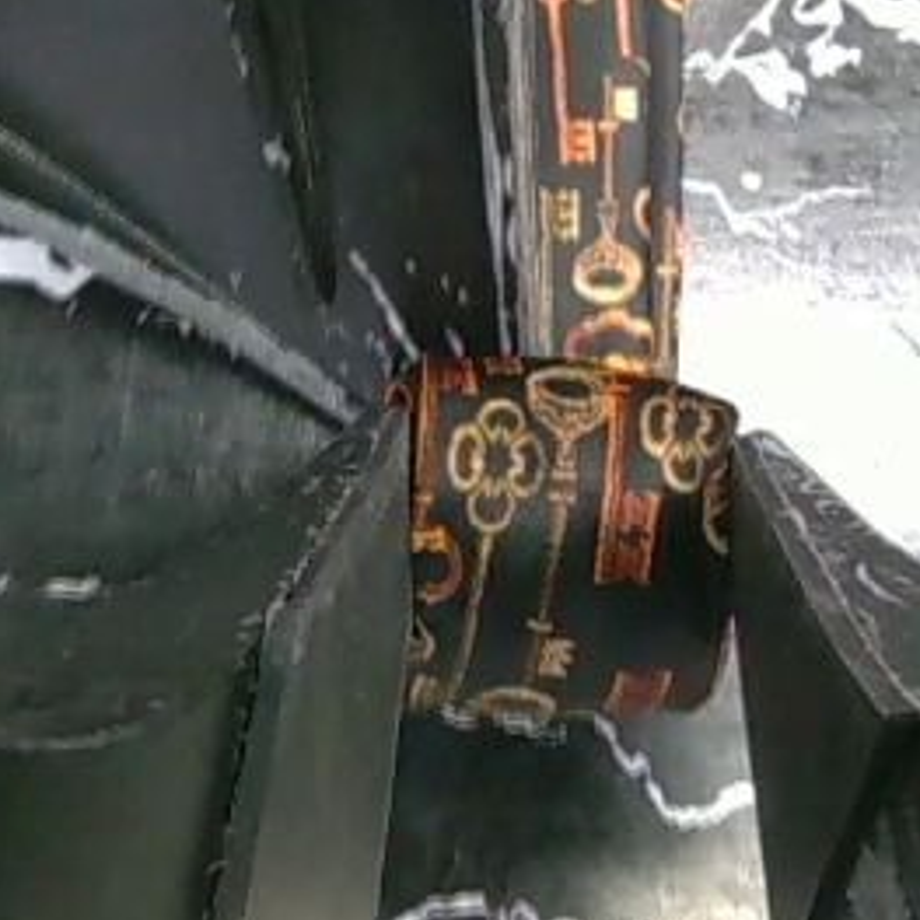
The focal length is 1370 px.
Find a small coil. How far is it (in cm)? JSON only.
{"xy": [564, 547], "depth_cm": 14.0}
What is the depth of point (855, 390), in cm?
18.9
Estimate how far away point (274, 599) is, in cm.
9.3
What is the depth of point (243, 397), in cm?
18.0
